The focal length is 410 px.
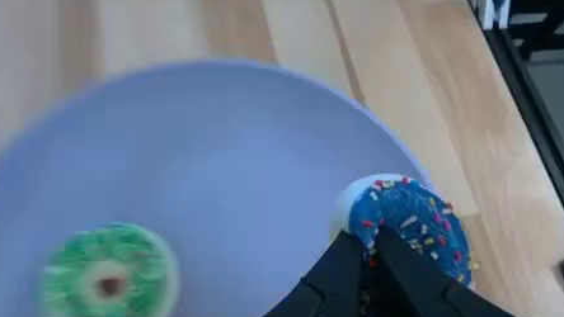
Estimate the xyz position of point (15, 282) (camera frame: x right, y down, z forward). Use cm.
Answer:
(-10.0, 4.7, 16.6)

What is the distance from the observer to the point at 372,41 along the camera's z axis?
24.4 cm

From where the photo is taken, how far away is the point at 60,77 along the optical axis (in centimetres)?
21.5

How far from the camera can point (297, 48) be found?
0.24 meters

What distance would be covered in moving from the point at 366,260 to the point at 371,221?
0.01 metres

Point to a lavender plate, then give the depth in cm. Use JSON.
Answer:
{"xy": [203, 162], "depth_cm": 19.5}

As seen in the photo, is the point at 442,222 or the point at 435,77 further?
the point at 435,77

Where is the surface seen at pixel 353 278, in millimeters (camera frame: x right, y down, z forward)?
(13, 22, 74)

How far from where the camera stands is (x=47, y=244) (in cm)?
17.5

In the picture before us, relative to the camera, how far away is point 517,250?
0.638 ft

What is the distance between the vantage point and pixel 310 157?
19.3 cm

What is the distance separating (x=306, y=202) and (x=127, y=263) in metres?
0.08

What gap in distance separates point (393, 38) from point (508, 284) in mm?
153

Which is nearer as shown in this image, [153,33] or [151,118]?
[151,118]

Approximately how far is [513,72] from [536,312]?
144 millimetres

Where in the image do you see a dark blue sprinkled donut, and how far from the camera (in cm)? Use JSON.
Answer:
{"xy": [417, 218], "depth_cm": 10.3}

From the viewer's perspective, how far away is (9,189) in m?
0.17

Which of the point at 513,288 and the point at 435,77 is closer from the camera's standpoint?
the point at 513,288

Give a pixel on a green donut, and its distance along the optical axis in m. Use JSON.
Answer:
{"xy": [111, 275], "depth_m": 0.162}

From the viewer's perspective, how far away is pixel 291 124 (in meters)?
0.20
